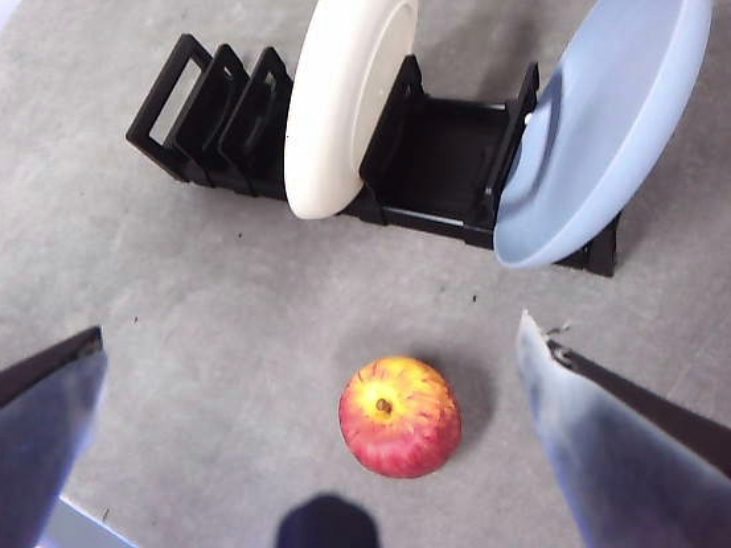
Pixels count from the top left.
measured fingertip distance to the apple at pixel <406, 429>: 0.049 meters
